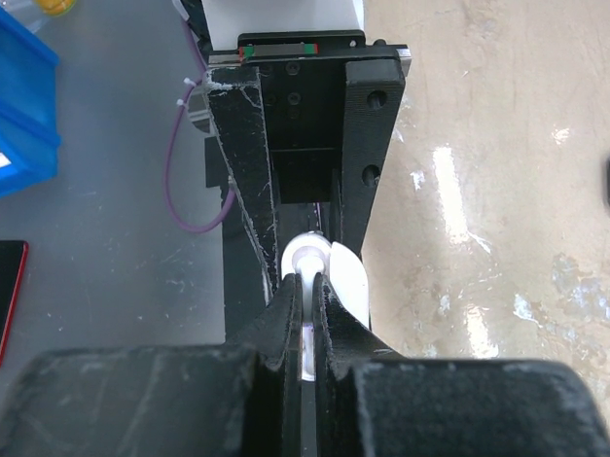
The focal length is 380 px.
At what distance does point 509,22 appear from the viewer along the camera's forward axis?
428 mm

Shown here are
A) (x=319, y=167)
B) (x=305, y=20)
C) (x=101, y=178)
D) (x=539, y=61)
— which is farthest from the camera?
(x=101, y=178)

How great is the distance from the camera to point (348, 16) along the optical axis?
14.3 centimetres

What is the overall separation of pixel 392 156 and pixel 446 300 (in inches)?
6.40

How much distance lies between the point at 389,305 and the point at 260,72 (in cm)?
28.4

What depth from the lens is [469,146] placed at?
0.40 m

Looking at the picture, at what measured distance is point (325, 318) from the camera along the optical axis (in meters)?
0.10

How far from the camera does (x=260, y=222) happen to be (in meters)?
0.17

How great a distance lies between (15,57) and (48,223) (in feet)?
0.70

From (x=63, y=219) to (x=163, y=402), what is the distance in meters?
0.55

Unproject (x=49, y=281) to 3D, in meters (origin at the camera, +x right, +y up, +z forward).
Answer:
(-0.313, -0.065, 0.468)

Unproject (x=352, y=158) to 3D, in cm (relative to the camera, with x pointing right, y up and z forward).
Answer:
(2.0, 2.9, 15.7)

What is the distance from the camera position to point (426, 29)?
45.0cm

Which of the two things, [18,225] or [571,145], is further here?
[18,225]

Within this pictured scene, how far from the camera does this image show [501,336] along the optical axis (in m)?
0.34

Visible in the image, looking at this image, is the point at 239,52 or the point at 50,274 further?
the point at 50,274

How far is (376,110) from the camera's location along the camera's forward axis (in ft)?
0.48

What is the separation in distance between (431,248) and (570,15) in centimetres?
30.5

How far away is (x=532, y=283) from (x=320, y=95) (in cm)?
30.2

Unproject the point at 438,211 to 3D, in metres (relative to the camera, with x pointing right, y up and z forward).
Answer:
(0.136, 0.017, 0.388)

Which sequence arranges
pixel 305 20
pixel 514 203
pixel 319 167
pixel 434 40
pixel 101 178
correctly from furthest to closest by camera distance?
pixel 101 178, pixel 434 40, pixel 514 203, pixel 319 167, pixel 305 20

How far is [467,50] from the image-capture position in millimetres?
431
